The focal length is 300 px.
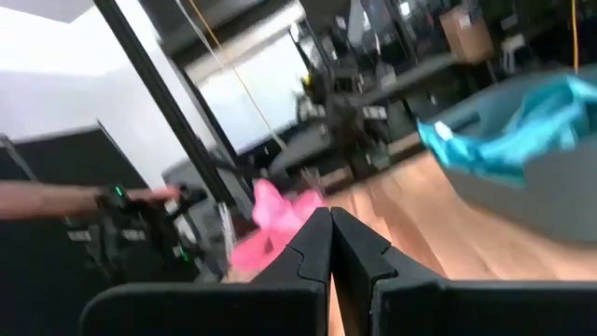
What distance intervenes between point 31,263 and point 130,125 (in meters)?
1.448

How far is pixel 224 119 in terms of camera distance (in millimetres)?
3566

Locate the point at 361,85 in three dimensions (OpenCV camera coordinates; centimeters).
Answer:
(12.3, -17.9, 64.8)

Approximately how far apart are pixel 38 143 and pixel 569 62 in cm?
418.3

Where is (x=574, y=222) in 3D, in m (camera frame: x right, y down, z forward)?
(0.247, 0.049, 0.275)

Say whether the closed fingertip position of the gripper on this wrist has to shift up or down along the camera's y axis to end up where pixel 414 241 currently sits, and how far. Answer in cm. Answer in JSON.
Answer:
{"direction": "down", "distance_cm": 8.7}

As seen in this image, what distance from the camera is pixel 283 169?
119.8cm

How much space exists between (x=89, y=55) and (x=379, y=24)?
2760mm

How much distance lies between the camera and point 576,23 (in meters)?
2.091

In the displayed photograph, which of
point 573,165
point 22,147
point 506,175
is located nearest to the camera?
point 573,165

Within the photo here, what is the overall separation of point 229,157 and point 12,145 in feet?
6.381

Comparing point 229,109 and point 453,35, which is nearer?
point 453,35

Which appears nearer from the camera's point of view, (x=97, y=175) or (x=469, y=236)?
(x=469, y=236)

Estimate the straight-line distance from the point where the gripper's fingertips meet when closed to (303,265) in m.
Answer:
0.046

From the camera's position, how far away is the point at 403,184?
0.636 metres

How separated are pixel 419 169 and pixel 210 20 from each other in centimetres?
360.6

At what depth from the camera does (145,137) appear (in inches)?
116.01

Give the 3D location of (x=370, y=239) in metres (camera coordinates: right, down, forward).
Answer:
(0.017, 0.018, 0.078)

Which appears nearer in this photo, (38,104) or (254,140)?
(38,104)

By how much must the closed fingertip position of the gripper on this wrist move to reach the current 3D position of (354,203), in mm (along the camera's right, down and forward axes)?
(100, 58, 562)

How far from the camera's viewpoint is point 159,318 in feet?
0.117

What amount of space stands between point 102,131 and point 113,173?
0.430m

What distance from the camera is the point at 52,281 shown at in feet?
6.211

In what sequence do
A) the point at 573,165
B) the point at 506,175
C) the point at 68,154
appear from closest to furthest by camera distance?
the point at 573,165 → the point at 506,175 → the point at 68,154

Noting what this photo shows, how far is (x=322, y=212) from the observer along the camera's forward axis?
10.1cm

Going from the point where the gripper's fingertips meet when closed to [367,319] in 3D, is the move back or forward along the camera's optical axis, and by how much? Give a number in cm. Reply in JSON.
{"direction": "back", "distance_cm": 4.4}

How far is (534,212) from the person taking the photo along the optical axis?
1.030 ft
